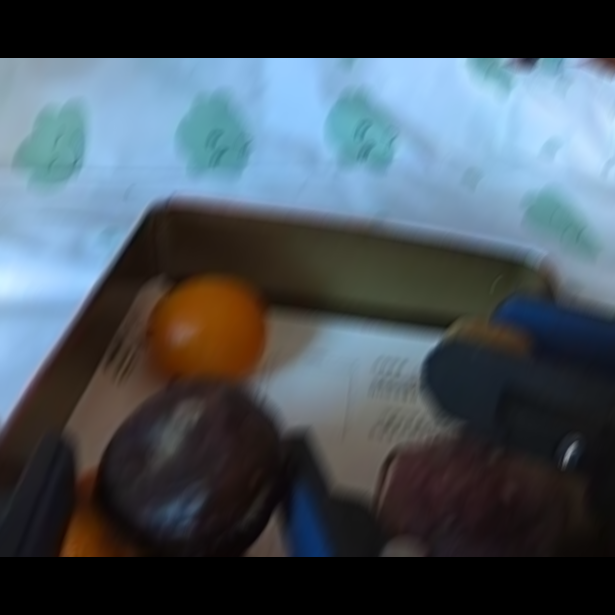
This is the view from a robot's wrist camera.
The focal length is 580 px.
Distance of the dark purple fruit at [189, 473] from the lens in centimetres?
Roughly 9.4 cm.
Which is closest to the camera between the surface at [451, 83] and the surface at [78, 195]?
The surface at [78, 195] is nearer the lens.
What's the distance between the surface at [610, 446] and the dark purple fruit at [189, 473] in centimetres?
About 7.1 cm apart.
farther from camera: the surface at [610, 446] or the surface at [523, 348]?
The farther one is the surface at [523, 348].
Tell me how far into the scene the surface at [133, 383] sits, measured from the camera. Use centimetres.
The camera is 18.6 cm from the surface at [133, 383].
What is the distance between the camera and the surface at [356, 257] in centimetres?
That's 21.3 cm.
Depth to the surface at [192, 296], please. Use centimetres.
Close to 18.2 cm.
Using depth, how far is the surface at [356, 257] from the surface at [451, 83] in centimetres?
Somewhere around 22.4 cm.
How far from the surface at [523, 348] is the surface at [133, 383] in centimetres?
Approximately 12.4 cm.
